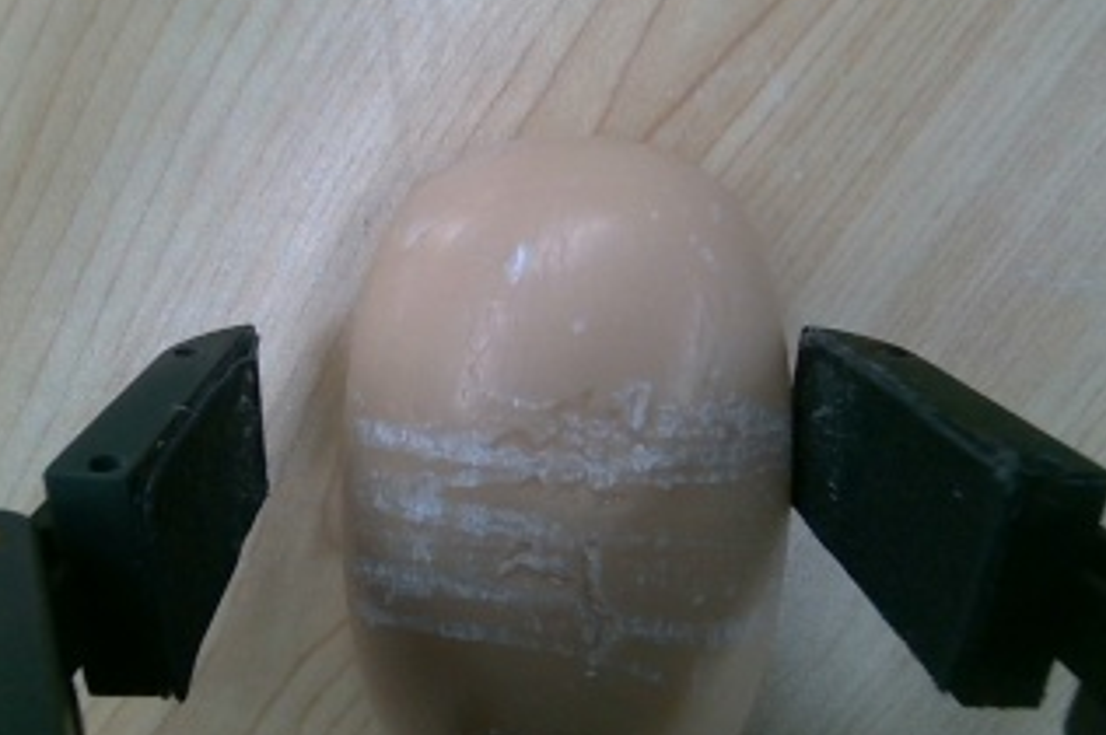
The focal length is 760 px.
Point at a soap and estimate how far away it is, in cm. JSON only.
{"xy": [565, 516], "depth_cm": 7.9}
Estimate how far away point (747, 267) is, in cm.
8.4
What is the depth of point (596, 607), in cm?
7.9
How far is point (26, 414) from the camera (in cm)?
12.4
